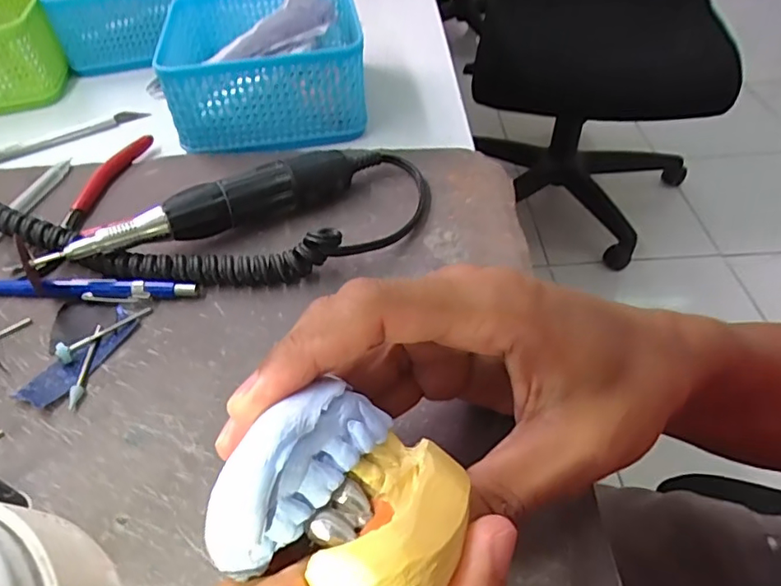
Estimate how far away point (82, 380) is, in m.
0.257
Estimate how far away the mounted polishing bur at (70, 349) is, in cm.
27.0
